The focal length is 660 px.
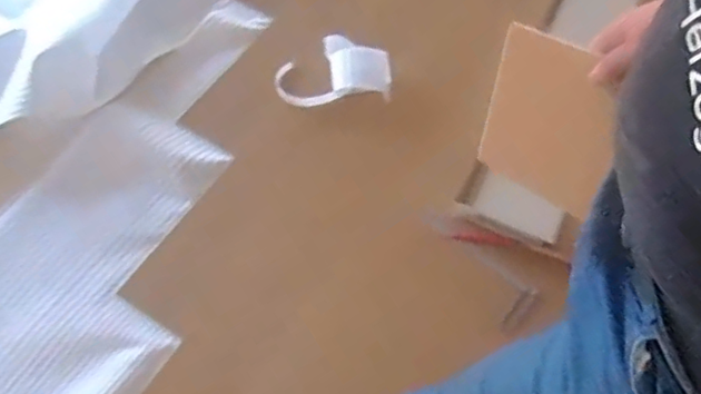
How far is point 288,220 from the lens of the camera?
1567 mm

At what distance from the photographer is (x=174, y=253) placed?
1471mm

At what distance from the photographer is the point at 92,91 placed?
1.683 metres

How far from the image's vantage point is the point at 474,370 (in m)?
0.814

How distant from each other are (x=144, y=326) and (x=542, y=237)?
2.866 ft

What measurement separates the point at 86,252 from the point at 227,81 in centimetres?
55.3

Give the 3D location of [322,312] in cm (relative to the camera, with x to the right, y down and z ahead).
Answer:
(-6.6, 26.7, 152.9)

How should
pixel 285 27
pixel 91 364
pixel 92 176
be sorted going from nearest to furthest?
1. pixel 91 364
2. pixel 92 176
3. pixel 285 27

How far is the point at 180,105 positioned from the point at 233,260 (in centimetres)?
41.2

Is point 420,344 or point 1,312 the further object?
point 420,344

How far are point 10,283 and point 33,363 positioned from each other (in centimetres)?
17.5

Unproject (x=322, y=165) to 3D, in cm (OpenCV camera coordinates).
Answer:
(-6.9, -7.7, 160.0)

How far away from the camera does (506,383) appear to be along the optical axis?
0.741m

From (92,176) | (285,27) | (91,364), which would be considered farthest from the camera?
(285,27)

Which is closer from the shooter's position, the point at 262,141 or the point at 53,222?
the point at 53,222

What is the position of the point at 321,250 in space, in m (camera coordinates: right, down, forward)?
(-0.070, 0.129, 1.570)

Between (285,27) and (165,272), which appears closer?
(165,272)

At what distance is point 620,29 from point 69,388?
1.199 metres

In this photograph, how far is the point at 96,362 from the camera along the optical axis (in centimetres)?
132.6

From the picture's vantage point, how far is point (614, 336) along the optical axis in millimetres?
570

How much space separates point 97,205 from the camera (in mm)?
1452

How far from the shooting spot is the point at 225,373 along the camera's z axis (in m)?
1.433

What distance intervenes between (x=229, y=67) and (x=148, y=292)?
619 mm
